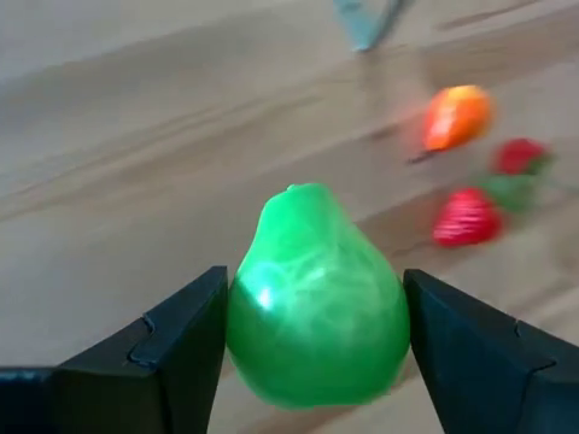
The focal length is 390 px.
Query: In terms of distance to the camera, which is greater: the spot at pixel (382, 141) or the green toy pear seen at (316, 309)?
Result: spot at pixel (382, 141)
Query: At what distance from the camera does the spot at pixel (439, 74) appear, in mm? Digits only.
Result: 240
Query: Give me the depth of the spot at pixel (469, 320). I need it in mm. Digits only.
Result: 73
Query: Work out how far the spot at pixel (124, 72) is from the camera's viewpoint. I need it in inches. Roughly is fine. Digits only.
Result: 8
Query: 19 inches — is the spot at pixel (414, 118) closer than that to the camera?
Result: Yep.
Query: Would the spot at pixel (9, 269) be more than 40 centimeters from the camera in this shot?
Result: Nope.
